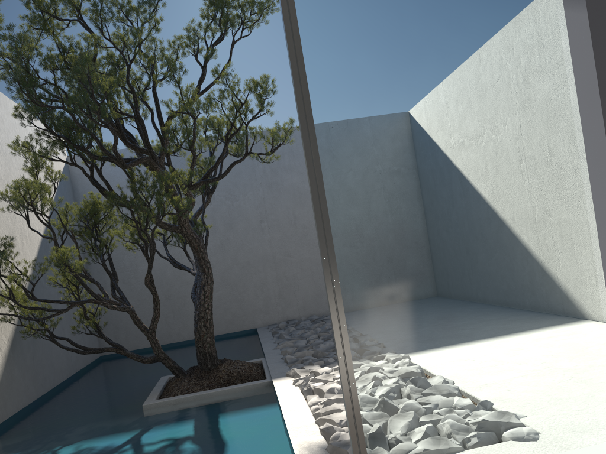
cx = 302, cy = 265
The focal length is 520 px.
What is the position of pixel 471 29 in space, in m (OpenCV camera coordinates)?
(0.53, -0.74, 1.65)

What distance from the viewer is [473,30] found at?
5.41ft

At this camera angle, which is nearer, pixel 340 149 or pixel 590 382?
pixel 340 149

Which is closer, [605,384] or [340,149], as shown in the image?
[340,149]

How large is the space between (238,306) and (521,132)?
19.7 ft

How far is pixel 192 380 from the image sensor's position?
4273 mm

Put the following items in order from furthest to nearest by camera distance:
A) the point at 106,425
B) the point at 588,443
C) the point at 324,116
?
the point at 106,425 → the point at 588,443 → the point at 324,116

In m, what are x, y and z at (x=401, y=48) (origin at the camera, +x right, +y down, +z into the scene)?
(0.30, -0.67, 1.62)

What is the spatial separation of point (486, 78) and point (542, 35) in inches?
9.5

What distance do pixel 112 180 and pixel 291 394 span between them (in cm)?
485

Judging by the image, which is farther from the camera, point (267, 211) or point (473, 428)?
point (267, 211)

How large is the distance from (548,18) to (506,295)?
901 millimetres

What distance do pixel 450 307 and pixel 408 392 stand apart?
0.30 meters

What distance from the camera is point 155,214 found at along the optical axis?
3.91m

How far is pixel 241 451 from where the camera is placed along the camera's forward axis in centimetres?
277

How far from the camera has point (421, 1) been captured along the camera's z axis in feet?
5.34

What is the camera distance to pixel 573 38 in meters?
1.65

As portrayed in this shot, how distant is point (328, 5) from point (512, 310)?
1.11 meters

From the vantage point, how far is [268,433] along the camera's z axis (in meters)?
3.01

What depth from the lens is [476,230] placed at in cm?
165

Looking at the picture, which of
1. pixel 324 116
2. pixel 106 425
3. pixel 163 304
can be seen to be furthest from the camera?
pixel 163 304

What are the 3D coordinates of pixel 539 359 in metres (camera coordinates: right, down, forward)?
(0.76, 0.30, 1.68)

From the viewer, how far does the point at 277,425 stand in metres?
3.12
